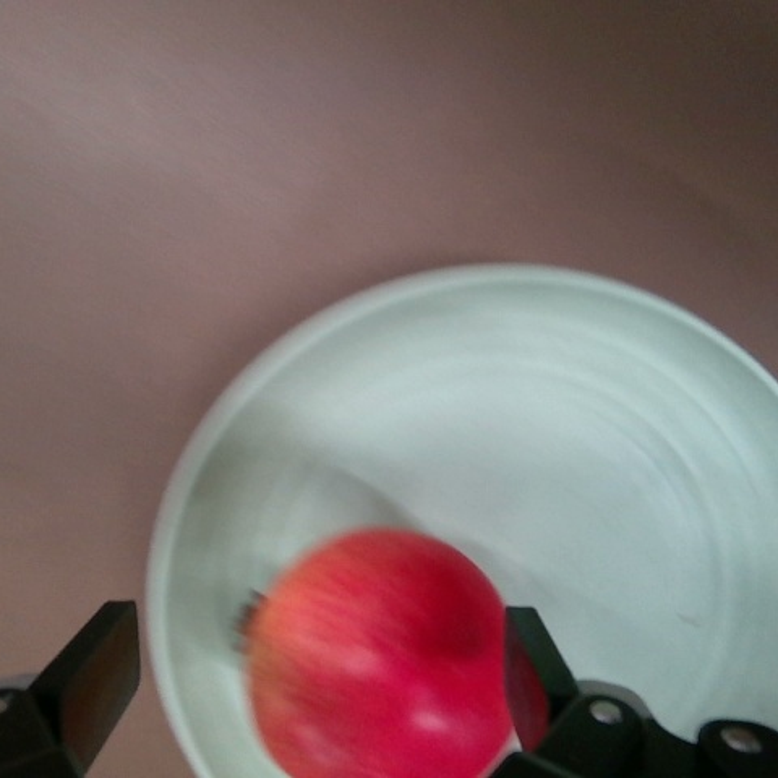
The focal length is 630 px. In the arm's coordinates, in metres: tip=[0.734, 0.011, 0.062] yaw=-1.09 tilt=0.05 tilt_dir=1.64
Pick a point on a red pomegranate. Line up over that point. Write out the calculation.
Red pomegranate: pixel (375, 641)
Spot straight below the gripper: (328, 605)
Offset right in the image: about 0.013 m
Offset up in the image: about -0.008 m
Image right, in the arm's axes = (cos(yaw), sin(yaw)) = (cos(-1.09), sin(-1.09)) = (0.462, -0.887)
Image up, in the arm's axes = (-sin(yaw), cos(yaw)) = (0.887, 0.462)
Move = offset right * image right + offset up * image up = 0.013 * (0.462, -0.887) + (-0.008) * (0.887, 0.462) = (-0.001, -0.015) m
Target = tip + move = (0.734, 0.011) + (-0.001, -0.015) = (0.733, -0.004) m
Distance to move = sqrt((-0.001)^2 + (-0.015)^2) = 0.015 m
Lined up before moving (within 0.02 m)? 0.015 < 0.02, so yes
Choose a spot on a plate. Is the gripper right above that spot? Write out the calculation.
Plate: pixel (548, 420)
Spot straight below the gripper: (328, 605)
Offset right in the image: about 0.071 m
Offset up in the image: about 0.044 m
Image right, in the arm's axes = (cos(yaw), sin(yaw)) = (cos(-1.09), sin(-1.09)) = (0.462, -0.887)
Image up, in the arm's axes = (-sin(yaw), cos(yaw)) = (0.887, 0.462)
Move = offset right * image right + offset up * image up = 0.071 * (0.462, -0.887) + 0.044 * (0.887, 0.462) = (0.072, -0.043) m
Target = tip + move = (0.734, 0.011) + (0.072, -0.043) = (0.806, -0.032) m
Distance to move = sqrt(0.072^2 + (-0.043)^2) = 0.084 m
Lined up (within 0.02 m)? 0.084 >= 0.02, so no
